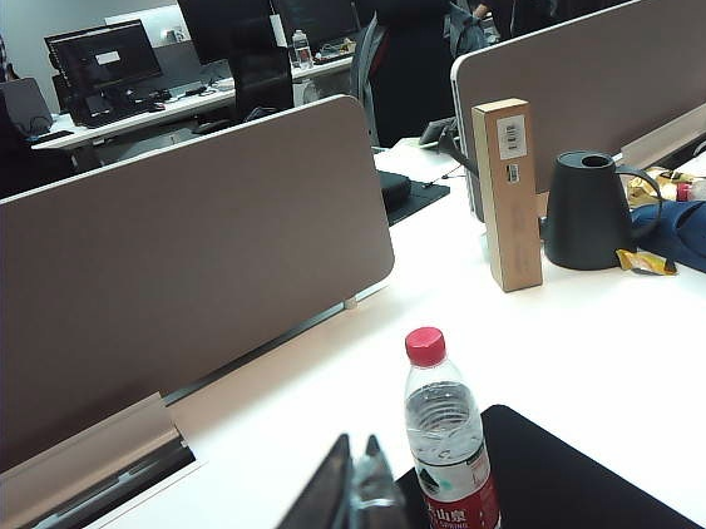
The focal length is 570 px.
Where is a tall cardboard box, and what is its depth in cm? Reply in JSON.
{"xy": [502, 122], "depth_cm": 80.8}
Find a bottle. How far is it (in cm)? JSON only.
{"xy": [443, 419], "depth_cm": 44.2}
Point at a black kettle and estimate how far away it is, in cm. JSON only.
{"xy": [588, 225], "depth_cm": 90.8}
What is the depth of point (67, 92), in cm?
373.1
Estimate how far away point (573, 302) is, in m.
0.857
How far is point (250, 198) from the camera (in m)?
0.793
